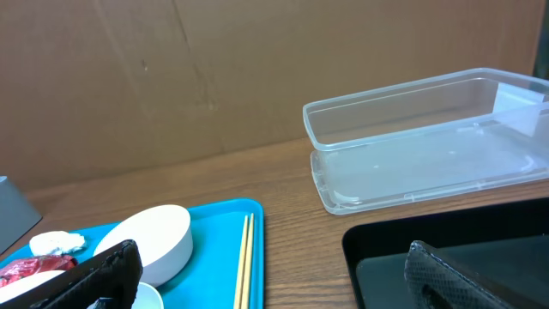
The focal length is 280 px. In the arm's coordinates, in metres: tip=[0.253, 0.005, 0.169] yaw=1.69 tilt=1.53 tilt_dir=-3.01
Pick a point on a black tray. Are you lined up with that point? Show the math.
Black tray: at (517, 219)
Going straight down, the gripper lands: below the image
Gap right in the image ≈ 0.218 m
Gap up in the image ≈ 0.152 m
Image right, in the arm's axes = (cos(yaw), sin(yaw)) = (cos(1.69), sin(1.69)) = (-0.119, 0.993)
Image up, in the arm's axes = (-sin(yaw), cos(yaw)) = (-0.993, -0.119)
Move = gap right × image right + gap up × image up = 0.218 × (-0.119, 0.993) + 0.152 × (-0.993, -0.119) = (-0.177, 0.198) m
Target = tip + move = (0.253, 0.005) + (-0.177, 0.198) = (0.076, 0.203) m
Distance to move = √((-0.177)² + 0.198²) = 0.266 m
Lined up (within 0.02 m)? 0.266 ≥ 0.02, so no
